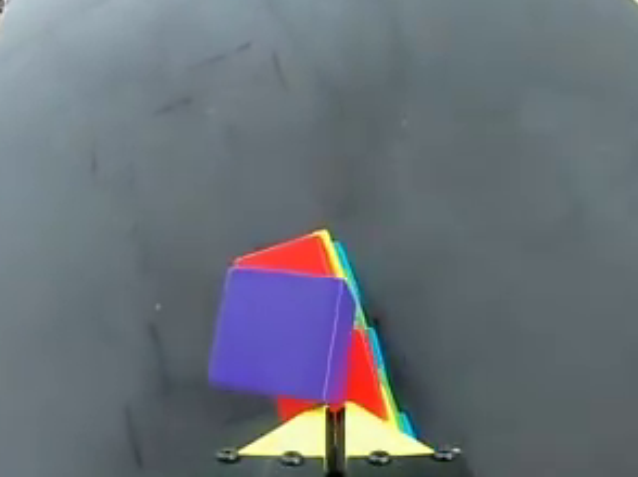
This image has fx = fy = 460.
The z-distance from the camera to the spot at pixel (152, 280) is 284 mm.
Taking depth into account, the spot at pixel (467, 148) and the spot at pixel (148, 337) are 237 mm apart.
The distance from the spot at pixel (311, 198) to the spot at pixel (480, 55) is 169 mm.
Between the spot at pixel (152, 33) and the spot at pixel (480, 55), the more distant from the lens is the spot at pixel (152, 33).
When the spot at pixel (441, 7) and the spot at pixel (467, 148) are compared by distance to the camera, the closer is the spot at pixel (467, 148).
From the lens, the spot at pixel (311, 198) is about 286 mm away.
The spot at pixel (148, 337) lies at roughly 270 mm from the camera.
